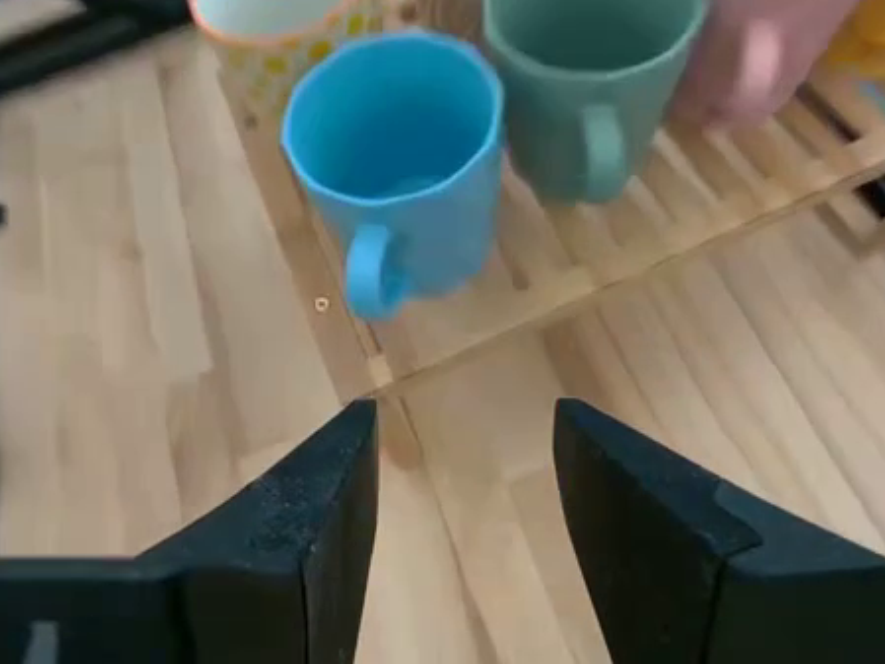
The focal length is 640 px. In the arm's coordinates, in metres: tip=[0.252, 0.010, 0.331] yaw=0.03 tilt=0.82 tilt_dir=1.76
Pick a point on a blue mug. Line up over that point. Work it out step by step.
Blue mug: pixel (399, 105)
Spot straight below the gripper: (517, 568)
Error right in the picture ≈ -0.036 m
Error up in the picture ≈ 0.183 m
Picture right, in the arm's axes = (cos(yaw), sin(yaw)) = (cos(0.03), sin(0.03)) = (1.000, 0.030)
Picture up, in the arm's axes = (-sin(yaw), cos(yaw)) = (-0.030, 1.000)
Move = error right * picture right + error up * picture up = -0.036 * (1.000, 0.030) + 0.183 * (-0.030, 1.000) = (-0.041, 0.182) m
New position = tip + move = (0.252, 0.010) + (-0.041, 0.182) = (0.211, 0.192) m
Length of the move = sqrt((-0.041)^2 + 0.182^2) = 0.187 m
Lined up already (within 0.02 m)? 0.187 >= 0.02, so no
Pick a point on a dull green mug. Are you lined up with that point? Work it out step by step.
Dull green mug: pixel (596, 16)
Spot straight below the gripper: (517, 568)
Error right in the picture ≈ 0.058 m
Error up in the picture ≈ 0.223 m
Picture right, in the arm's axes = (cos(yaw), sin(yaw)) = (cos(0.03), sin(0.03)) = (1.000, 0.030)
Picture up, in the arm's axes = (-sin(yaw), cos(yaw)) = (-0.030, 1.000)
Move = error right * picture right + error up * picture up = 0.058 * (1.000, 0.030) + 0.223 * (-0.030, 1.000) = (0.051, 0.225) m
New position = tip + move = (0.252, 0.010) + (0.051, 0.225) = (0.303, 0.235) m
Length of the move = sqrt(0.051^2 + 0.225^2) = 0.231 m
Lined up (within 0.02 m)? 0.231 >= 0.02, so no
